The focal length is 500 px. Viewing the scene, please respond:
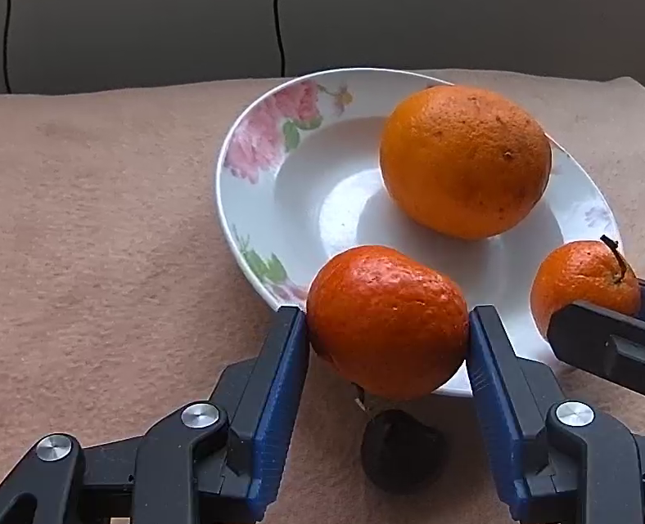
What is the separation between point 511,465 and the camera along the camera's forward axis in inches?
2.88

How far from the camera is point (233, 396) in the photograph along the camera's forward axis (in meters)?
0.093

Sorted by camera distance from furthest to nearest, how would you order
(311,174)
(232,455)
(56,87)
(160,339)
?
(56,87)
(311,174)
(160,339)
(232,455)

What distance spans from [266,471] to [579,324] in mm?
95

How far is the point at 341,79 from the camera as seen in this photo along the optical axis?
0.241m

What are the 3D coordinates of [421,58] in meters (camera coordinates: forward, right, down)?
(0.474, 0.098, -0.206)

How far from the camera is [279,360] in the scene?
10.2 cm

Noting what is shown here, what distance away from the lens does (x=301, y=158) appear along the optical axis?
8.71 inches

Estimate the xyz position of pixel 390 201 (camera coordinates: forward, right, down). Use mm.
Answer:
(230, 31, -28)

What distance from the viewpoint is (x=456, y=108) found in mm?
188

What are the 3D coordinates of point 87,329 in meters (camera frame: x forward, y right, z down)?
(0.169, -0.086, 0.027)

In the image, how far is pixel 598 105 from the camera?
0.346 m

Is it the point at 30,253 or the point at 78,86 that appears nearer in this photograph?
the point at 30,253

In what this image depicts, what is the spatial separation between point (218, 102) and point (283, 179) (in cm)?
8.5

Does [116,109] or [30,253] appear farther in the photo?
[116,109]

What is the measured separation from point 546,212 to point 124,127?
0.215m

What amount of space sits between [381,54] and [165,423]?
17.48 inches

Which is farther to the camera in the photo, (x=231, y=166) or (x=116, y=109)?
(x=116, y=109)

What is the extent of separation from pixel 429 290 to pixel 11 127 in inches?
9.00

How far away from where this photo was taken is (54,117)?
0.757ft

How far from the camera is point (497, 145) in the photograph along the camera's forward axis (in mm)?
180

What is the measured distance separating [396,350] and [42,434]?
0.123 m

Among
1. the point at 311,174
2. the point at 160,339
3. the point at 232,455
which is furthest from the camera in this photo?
the point at 311,174
